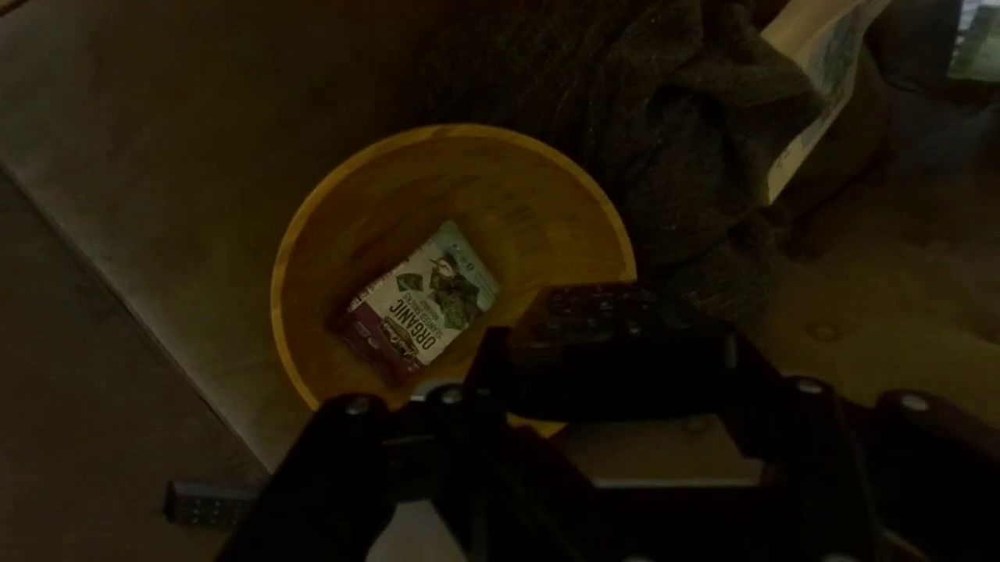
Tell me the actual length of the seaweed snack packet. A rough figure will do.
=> 14 cm
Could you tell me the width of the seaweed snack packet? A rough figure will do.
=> 9 cm
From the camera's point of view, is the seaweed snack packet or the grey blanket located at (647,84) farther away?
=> The seaweed snack packet
